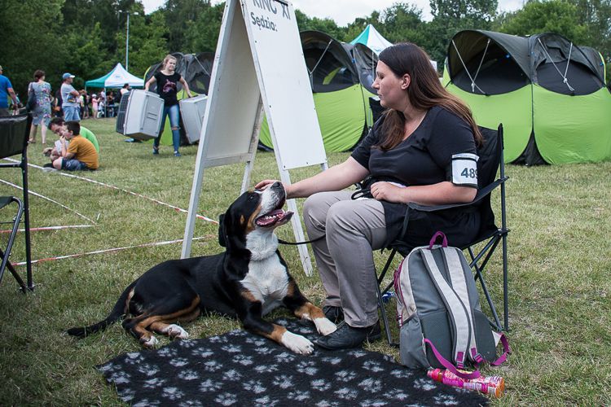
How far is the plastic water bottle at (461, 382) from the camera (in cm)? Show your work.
Edge pixels: (428, 370), (505, 389)
Real size ≈ 32.2 cm
Apparent size = √((505 - 428)² + (389 - 370)²) = 79 px
Focal length ≈ 580 px
Depth = focal length · real size / apparent size = 580 · 32.2 / 79 = 236.4 cm
